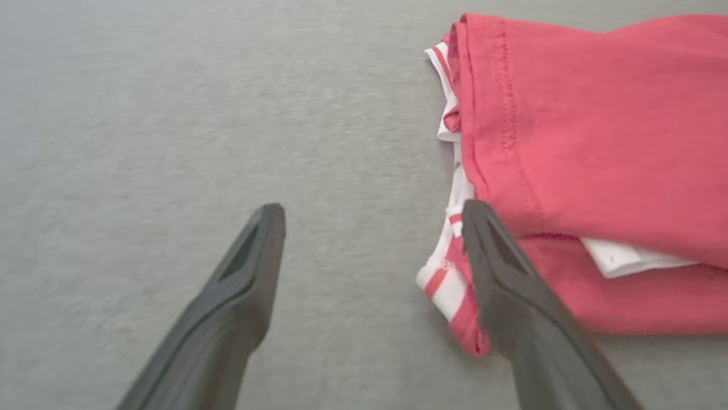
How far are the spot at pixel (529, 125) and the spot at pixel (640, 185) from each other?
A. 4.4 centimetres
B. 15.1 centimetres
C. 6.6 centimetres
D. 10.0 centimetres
A

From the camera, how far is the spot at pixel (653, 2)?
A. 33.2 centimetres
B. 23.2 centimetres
A

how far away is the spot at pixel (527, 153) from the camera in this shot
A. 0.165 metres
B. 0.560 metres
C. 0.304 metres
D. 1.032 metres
A

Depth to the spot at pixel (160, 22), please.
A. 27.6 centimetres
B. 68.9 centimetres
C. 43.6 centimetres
A

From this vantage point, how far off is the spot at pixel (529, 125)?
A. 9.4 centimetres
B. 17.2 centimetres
B

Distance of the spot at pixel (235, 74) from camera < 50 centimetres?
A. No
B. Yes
B

